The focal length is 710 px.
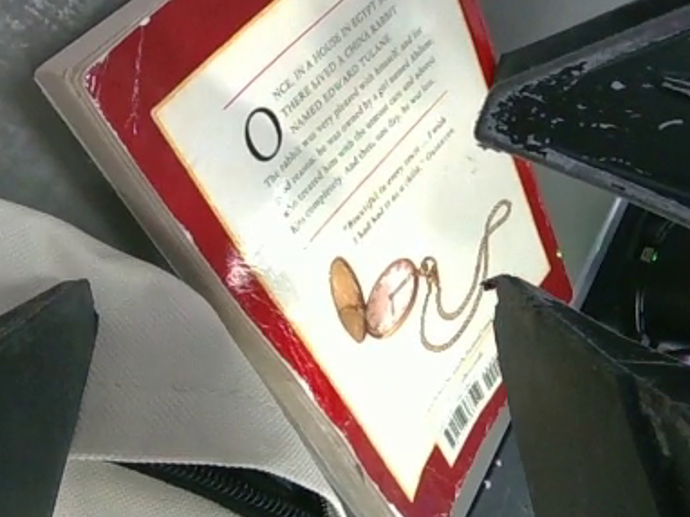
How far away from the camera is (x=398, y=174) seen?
0.208 metres

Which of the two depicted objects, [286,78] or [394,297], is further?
[394,297]

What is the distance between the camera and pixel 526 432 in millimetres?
133

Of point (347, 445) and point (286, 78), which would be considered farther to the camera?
point (347, 445)

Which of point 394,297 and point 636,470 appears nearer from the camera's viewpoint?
point 636,470

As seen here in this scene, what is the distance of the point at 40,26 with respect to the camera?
0.147 meters

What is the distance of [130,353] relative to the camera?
150mm

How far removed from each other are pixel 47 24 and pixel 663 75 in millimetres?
128

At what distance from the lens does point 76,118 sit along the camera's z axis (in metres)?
0.149

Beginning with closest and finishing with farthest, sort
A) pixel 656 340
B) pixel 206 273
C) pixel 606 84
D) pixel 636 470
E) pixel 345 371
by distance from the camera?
pixel 636 470 < pixel 606 84 < pixel 206 273 < pixel 345 371 < pixel 656 340

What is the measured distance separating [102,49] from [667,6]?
0.112 metres

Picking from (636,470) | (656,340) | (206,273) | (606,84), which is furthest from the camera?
(656,340)

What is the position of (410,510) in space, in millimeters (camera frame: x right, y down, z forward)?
(20, 80, 233)

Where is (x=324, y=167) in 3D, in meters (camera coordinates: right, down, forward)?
(-0.006, -0.024, 0.187)

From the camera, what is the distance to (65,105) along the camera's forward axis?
14.8 centimetres

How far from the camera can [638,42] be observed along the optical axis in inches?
5.41

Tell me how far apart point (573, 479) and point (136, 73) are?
0.110 metres

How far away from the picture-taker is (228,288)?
0.563ft

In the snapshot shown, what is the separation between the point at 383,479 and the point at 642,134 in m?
0.131

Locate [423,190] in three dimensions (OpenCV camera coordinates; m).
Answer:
(0.023, -0.021, 0.217)

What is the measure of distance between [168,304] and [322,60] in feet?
0.243

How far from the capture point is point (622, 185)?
5.78 inches

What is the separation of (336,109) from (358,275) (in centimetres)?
4.8
